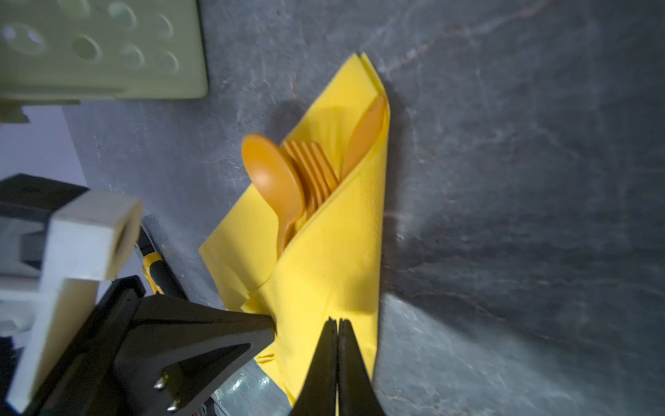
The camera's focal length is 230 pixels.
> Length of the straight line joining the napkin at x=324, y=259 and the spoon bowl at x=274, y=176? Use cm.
4.2 cm
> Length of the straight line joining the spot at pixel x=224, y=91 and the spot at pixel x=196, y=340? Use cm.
13.8 cm
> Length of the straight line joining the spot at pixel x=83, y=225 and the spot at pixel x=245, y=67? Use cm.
9.5 cm
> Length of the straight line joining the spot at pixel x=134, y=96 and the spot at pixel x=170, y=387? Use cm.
15.4 cm
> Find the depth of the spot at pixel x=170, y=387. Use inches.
5.5 in
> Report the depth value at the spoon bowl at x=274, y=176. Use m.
0.105 m
